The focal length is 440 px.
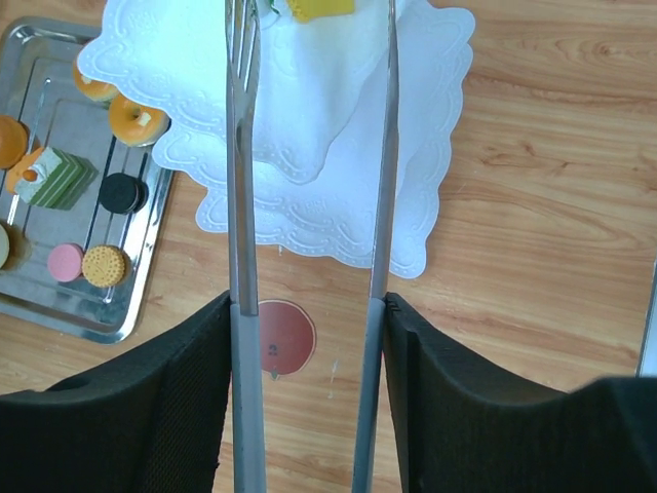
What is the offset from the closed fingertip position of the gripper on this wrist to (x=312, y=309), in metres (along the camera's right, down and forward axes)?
(-0.011, 0.049, 0.325)

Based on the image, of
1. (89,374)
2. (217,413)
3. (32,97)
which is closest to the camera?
(89,374)

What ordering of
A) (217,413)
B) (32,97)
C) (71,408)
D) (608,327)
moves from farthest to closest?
(32,97), (608,327), (217,413), (71,408)

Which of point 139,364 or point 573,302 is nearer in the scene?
point 139,364

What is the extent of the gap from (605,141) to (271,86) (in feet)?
1.245

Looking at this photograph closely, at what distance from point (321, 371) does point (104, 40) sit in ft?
1.174

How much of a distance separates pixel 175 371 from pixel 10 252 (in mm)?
564

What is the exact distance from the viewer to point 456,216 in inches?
18.01

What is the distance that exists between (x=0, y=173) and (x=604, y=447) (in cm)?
66.1

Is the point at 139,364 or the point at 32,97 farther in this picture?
the point at 32,97

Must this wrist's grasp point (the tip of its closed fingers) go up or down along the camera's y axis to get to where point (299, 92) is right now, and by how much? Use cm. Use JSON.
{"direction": "up", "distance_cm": 9.3}

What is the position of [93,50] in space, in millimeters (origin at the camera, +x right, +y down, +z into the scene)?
(-123, -102, 229)

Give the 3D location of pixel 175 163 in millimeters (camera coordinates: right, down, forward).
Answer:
(-122, -66, 352)

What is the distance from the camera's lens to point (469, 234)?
0.455 metres

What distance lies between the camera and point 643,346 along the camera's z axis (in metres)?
0.431

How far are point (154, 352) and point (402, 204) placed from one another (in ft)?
1.266

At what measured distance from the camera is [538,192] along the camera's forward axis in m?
0.447

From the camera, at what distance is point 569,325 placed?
1.438 feet

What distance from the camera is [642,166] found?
43.4 cm

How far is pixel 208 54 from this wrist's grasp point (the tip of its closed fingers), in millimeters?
152

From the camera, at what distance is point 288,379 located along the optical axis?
1.558 feet

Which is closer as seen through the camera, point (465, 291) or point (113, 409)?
point (113, 409)

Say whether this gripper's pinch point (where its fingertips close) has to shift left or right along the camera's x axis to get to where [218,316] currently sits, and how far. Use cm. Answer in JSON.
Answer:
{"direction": "left", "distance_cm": 2.5}

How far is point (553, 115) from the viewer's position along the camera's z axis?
1.469 feet

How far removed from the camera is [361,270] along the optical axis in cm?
46.9

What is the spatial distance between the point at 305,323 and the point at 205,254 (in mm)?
135

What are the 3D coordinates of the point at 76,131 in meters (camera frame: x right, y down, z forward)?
(-0.300, -0.136, 0.521)
